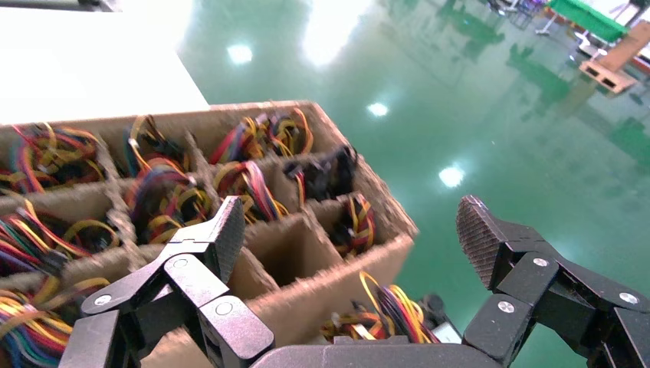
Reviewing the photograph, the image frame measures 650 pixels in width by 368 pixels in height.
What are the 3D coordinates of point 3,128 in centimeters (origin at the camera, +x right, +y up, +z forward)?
(-30.5, 5.6, 31.3)

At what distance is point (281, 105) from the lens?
479 millimetres

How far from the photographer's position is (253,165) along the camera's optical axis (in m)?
0.375

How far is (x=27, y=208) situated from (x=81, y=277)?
0.075 metres

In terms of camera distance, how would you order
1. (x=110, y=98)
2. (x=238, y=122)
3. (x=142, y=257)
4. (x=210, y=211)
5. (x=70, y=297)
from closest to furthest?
1. (x=70, y=297)
2. (x=142, y=257)
3. (x=210, y=211)
4. (x=238, y=122)
5. (x=110, y=98)

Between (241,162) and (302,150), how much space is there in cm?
9.3

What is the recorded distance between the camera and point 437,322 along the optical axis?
436 millimetres

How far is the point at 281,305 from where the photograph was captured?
30.0cm

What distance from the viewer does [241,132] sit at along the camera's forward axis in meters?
0.418

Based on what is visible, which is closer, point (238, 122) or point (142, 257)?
point (142, 257)

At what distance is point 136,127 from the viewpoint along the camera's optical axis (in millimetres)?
351

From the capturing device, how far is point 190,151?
0.407 m

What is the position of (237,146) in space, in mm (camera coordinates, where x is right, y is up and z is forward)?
(-112, 51, 415)

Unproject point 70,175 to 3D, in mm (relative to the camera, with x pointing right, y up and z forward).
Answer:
(-267, 13, 344)

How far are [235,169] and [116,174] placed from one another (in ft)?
0.397

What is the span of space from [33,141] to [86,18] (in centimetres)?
77.0

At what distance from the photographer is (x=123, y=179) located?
337 millimetres

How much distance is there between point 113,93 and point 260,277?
2.098 feet

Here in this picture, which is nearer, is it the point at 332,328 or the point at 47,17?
the point at 332,328

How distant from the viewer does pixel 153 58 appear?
853 millimetres

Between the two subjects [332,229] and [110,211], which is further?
[332,229]

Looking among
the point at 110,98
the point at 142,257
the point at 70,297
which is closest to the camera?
the point at 70,297

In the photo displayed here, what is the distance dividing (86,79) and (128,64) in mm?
108
